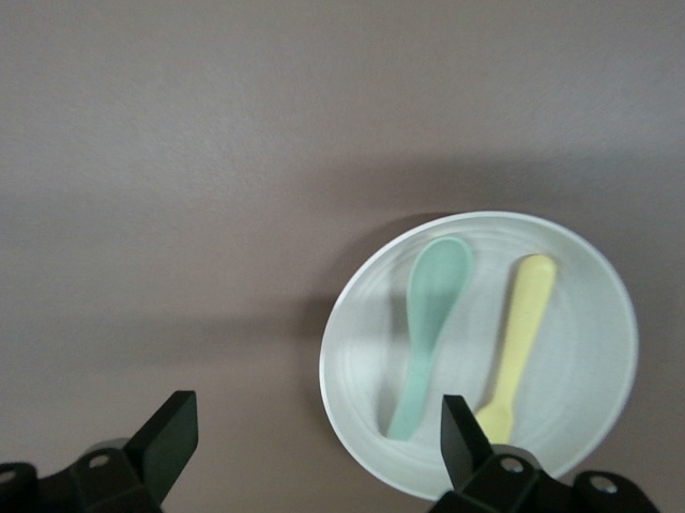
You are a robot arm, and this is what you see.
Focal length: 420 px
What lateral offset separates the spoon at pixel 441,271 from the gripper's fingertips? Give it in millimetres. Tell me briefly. 68mm to the right or so.
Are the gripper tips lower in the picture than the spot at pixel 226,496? No.
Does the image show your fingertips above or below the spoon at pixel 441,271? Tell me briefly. In the image, the fingertips are below the spoon at pixel 441,271.
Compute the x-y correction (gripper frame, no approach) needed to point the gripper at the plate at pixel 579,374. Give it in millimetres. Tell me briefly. Move the gripper 171mm to the right and 26mm down.
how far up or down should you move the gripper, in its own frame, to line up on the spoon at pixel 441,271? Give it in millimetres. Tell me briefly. Moving 48mm up aligns it.
